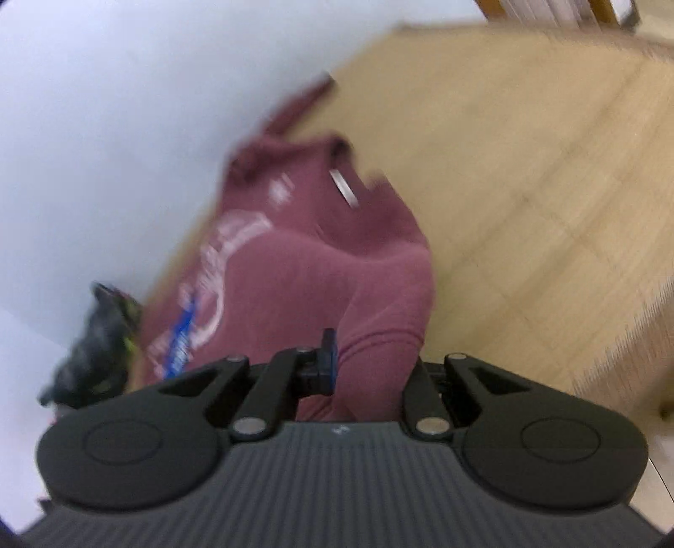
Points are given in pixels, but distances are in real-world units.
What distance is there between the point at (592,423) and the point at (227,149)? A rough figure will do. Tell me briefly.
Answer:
It comes to 771 mm.
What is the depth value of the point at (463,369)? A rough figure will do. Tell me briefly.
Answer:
84 mm.
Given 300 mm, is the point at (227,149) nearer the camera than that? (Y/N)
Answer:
N
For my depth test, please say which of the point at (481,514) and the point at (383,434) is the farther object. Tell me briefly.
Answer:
I'd go with the point at (383,434).
